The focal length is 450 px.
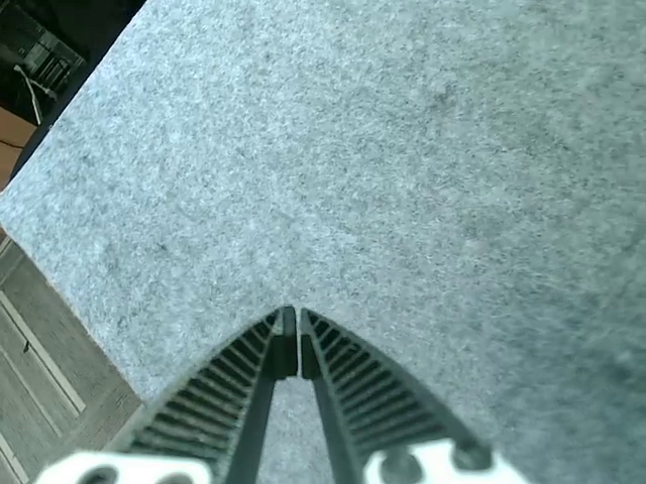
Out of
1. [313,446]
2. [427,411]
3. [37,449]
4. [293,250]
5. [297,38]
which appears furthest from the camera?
[37,449]

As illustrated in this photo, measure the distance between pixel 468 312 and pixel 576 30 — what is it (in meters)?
0.162

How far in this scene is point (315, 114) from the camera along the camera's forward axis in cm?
28.8

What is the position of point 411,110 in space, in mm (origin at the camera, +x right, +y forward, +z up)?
(53, 267, 77)

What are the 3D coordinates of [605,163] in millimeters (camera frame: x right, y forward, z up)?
(140, 226, 39)

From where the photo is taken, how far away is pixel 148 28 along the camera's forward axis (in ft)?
1.161

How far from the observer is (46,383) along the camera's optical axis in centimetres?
110.5

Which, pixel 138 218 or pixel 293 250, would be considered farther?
pixel 138 218

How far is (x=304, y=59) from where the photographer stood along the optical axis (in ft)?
0.983

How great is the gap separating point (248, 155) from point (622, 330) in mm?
226

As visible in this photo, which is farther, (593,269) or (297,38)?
(297,38)

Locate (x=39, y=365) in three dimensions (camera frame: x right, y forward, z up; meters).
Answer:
(-0.693, 1.126, -0.304)

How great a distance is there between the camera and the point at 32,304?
1.183m

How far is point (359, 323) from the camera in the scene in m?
0.249

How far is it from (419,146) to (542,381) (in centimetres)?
13.7

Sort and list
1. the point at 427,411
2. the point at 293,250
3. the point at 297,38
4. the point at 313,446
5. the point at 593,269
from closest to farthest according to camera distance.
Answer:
the point at 427,411 < the point at 593,269 < the point at 313,446 < the point at 293,250 < the point at 297,38

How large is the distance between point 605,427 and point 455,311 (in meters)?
0.080

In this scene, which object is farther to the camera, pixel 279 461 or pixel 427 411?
pixel 279 461

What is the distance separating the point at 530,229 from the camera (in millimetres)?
231

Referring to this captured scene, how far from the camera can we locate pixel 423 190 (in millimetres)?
254

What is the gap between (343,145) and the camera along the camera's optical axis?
27.6cm

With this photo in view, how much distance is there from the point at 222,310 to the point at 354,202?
0.341 ft
